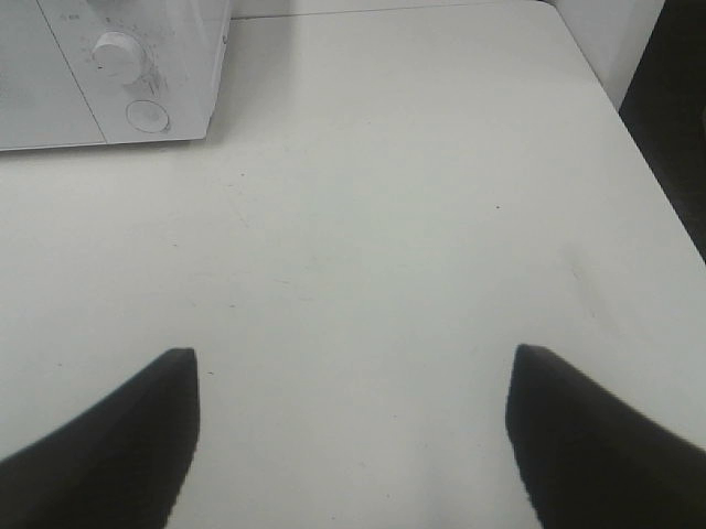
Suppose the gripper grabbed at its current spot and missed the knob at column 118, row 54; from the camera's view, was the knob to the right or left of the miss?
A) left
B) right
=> A)
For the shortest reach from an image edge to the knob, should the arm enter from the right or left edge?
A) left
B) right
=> A)
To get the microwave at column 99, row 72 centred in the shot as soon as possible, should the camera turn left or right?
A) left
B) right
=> A)
